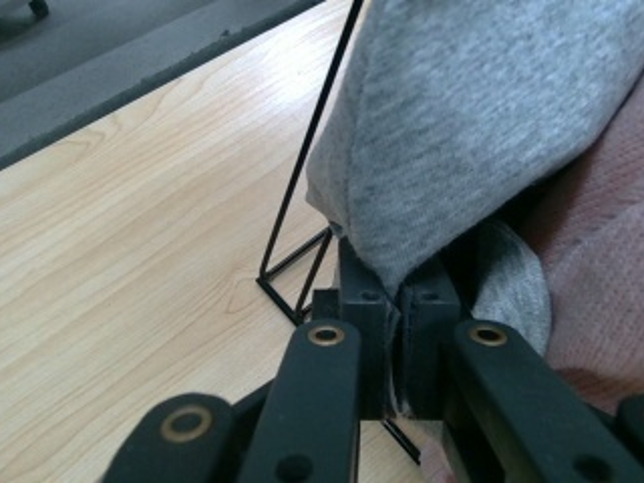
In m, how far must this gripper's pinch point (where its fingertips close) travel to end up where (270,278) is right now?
0.14

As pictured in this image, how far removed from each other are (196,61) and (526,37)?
4.502 feet

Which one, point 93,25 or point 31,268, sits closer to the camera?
point 31,268

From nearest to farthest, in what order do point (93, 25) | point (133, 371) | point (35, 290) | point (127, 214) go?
1. point (133, 371)
2. point (35, 290)
3. point (127, 214)
4. point (93, 25)

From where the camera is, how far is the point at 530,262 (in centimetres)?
8.6

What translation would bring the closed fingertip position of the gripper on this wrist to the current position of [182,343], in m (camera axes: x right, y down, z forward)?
(-0.085, 0.045, 0.112)

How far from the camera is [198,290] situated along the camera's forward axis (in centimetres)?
24.1

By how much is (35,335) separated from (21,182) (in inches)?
4.51

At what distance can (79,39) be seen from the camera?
1359 millimetres

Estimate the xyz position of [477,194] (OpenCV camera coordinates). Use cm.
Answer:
(2.9, -0.9, 7.9)

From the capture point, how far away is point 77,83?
1.25 meters

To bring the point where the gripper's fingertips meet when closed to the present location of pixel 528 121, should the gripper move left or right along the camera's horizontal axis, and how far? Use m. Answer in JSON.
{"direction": "right", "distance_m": 0.022}

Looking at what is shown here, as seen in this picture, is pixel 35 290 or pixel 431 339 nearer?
pixel 431 339

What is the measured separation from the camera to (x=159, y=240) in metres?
0.26

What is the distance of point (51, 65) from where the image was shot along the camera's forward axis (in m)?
1.30

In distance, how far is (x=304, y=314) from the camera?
0.23 meters

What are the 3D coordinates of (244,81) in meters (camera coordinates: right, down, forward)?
(-0.059, -0.122, 0.334)

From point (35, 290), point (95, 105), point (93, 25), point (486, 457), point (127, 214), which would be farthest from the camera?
point (93, 25)

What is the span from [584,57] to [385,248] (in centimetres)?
4.7

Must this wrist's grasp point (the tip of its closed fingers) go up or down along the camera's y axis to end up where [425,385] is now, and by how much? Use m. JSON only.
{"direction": "down", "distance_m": 0.019}

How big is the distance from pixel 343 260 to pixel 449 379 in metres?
0.04

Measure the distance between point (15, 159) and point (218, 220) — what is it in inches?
43.61

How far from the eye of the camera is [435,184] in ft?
0.26

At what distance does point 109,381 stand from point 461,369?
0.662 ft

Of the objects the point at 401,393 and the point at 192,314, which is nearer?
the point at 401,393

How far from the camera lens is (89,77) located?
4.140ft

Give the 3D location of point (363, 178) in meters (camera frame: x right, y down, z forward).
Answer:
(0.008, -0.012, 0.081)
